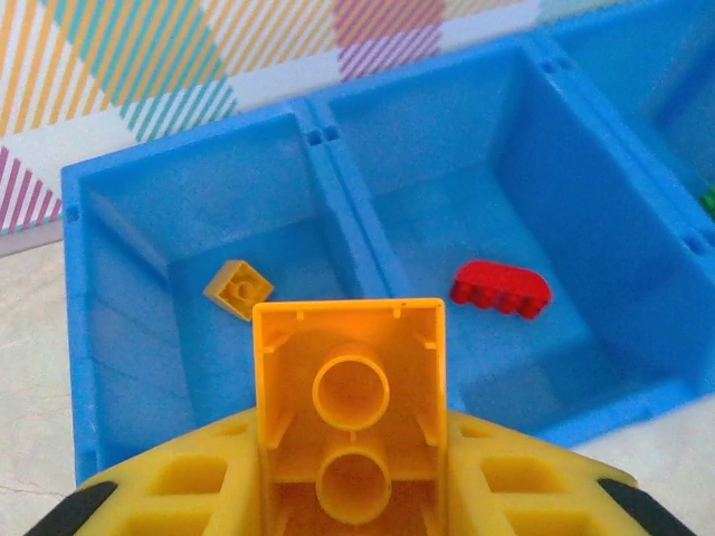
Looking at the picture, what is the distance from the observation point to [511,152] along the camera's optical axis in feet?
1.083

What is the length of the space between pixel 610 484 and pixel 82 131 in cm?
39.2

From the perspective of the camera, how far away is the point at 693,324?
0.220m

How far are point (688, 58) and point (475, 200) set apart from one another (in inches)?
7.39

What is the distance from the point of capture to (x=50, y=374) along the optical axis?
317 mm

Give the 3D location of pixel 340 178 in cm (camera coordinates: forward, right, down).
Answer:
(24.1, -0.6, -5.0)

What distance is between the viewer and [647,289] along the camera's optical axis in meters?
0.243

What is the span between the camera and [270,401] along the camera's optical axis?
0.075m

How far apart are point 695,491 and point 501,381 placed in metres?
0.125

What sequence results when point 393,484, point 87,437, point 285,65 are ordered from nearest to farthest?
point 393,484, point 87,437, point 285,65

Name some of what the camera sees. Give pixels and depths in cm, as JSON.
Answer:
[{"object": "orange-yellow brick", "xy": [349, 413], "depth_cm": 7.5}]

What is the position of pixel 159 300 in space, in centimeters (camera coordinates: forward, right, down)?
(30.7, -13.5, 2.2)

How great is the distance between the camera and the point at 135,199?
0.277 m

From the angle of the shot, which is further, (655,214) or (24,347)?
(24,347)

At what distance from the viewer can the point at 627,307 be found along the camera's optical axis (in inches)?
10.32

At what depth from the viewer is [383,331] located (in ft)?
0.261

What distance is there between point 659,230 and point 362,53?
249 mm
